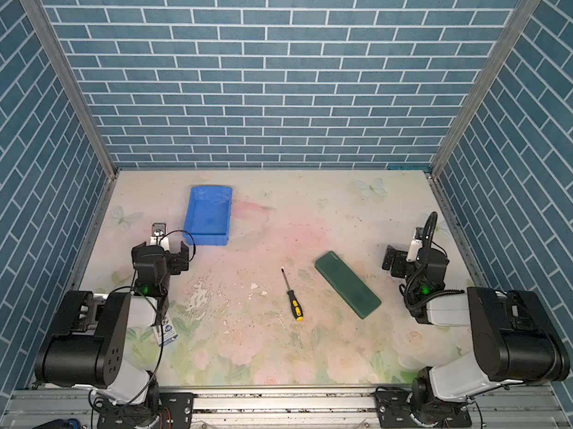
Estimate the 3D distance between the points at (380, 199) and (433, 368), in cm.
60.4
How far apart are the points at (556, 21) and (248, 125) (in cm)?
80.4
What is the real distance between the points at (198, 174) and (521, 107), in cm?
96.5
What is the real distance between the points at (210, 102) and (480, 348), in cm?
89.8
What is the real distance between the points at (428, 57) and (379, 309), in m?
0.71
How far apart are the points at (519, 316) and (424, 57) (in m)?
0.71
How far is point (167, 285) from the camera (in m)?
0.78
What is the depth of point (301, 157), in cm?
123.4
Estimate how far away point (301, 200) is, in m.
1.16
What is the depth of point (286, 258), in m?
1.01
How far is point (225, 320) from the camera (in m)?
0.89
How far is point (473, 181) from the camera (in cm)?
105.5
